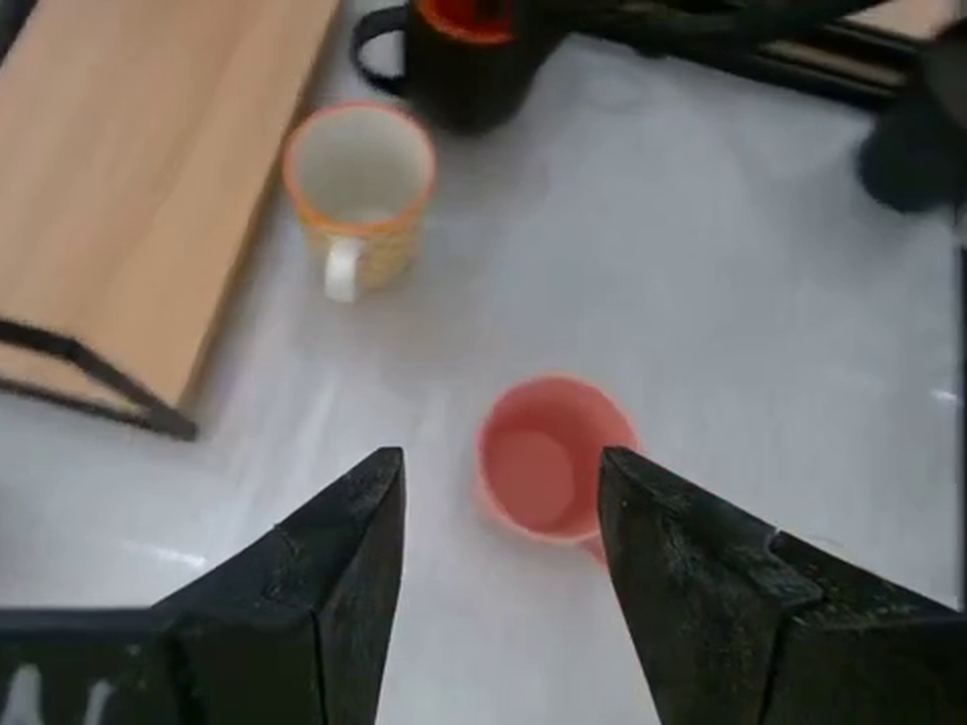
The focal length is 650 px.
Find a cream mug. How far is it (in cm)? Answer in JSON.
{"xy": [357, 154], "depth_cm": 39.6}
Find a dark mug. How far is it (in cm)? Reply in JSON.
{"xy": [474, 61], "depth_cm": 41.5}
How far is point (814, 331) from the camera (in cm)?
48.6
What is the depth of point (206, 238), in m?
0.409
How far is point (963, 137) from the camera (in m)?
0.442
